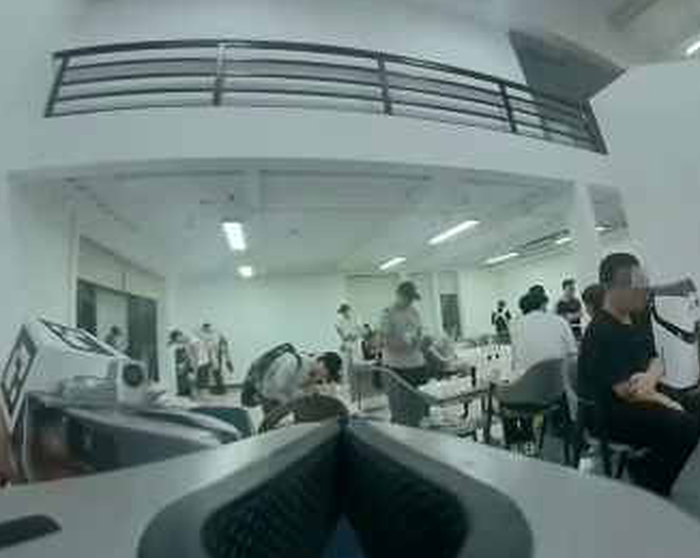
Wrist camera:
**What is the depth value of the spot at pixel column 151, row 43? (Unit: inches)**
100.2 inches

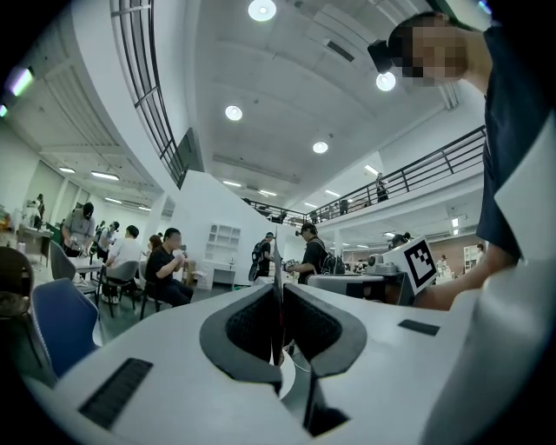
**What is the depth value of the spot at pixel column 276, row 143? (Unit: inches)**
242.9 inches

